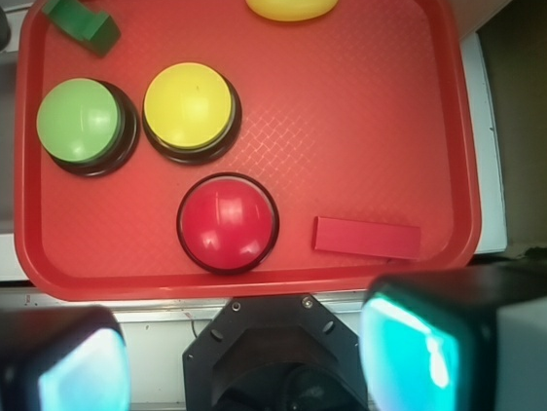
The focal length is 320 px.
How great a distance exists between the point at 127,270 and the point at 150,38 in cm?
21.0

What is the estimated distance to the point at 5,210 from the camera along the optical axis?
10.36 inches

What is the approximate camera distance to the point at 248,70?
11.32 inches

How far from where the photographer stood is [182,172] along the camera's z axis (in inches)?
10.93

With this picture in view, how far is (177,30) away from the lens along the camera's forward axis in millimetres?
283

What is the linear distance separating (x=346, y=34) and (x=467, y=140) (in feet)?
0.485

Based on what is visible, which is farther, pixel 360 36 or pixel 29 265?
pixel 360 36

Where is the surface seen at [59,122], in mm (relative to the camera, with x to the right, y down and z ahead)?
(-173, -68, 242)

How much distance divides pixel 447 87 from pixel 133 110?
0.943 feet

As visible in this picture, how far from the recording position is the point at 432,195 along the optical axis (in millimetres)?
301

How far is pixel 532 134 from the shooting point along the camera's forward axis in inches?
10.98

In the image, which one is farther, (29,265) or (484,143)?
(484,143)

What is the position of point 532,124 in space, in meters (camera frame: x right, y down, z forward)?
(0.228, -0.071, 0.277)

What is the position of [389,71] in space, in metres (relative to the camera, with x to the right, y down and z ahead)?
(0.109, -0.125, 0.304)

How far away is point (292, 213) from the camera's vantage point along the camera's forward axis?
283 mm

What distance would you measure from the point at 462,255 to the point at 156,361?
286 mm

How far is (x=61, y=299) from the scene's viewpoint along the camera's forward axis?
0.251 m

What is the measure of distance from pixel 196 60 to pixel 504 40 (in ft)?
0.949

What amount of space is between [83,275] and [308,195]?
0.208 meters

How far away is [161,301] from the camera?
267 millimetres
